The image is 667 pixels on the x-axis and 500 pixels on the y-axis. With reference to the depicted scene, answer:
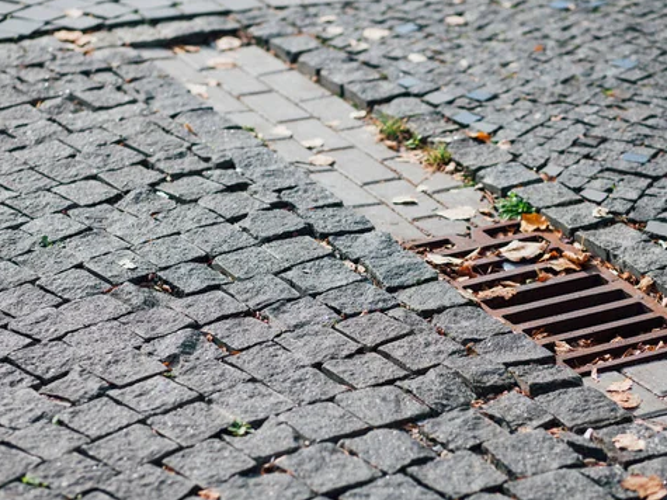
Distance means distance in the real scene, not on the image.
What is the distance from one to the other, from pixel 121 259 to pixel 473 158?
2.21 metres

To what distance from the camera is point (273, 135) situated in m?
6.42

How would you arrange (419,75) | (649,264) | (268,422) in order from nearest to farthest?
(268,422)
(649,264)
(419,75)

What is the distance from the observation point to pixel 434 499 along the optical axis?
3.68 meters

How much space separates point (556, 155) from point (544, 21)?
7.13 feet

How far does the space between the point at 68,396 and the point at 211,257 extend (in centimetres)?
121

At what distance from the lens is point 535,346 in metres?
4.61

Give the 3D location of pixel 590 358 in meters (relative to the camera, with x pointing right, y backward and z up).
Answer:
(1.10, -4.68, -0.47)

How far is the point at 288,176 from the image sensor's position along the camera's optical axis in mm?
5873

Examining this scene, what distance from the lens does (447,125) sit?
6.59 metres

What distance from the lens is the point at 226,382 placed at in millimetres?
4224

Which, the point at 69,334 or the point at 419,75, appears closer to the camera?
the point at 69,334

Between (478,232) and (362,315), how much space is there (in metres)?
1.09

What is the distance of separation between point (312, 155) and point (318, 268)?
1.35 m

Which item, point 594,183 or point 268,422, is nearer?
point 268,422

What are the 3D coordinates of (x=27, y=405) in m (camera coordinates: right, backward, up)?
(-1.14, -4.04, -0.58)

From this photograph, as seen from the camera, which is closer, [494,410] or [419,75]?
[494,410]

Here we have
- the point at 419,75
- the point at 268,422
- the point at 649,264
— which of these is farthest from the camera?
the point at 419,75

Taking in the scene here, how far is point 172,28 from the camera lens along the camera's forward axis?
7684 millimetres

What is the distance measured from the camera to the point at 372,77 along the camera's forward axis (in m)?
7.13

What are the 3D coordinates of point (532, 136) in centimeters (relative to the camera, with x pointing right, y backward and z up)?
(118, -646, 67)

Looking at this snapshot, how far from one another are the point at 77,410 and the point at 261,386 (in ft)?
2.29

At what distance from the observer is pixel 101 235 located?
524cm
